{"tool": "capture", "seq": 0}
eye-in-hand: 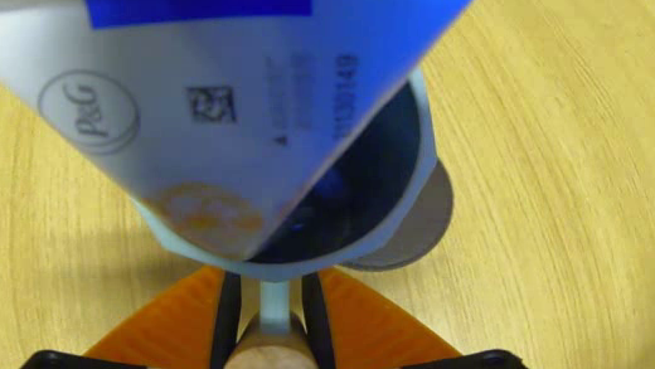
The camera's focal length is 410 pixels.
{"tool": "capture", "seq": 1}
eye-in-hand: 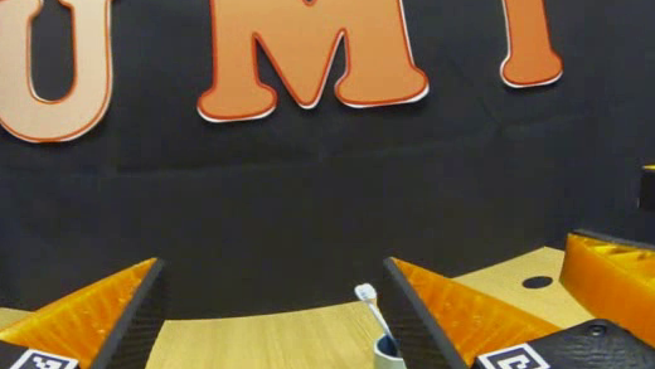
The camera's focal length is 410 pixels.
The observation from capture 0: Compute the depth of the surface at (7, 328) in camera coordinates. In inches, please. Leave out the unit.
7.9
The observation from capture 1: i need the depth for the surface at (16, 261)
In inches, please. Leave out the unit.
21.4
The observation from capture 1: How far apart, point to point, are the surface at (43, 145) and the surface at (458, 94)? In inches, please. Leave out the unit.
26.0
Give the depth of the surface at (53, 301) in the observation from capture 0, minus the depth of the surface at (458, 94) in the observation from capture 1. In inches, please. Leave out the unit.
-15.1
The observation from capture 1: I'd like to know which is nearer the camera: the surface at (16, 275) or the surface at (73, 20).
surface at (73, 20)
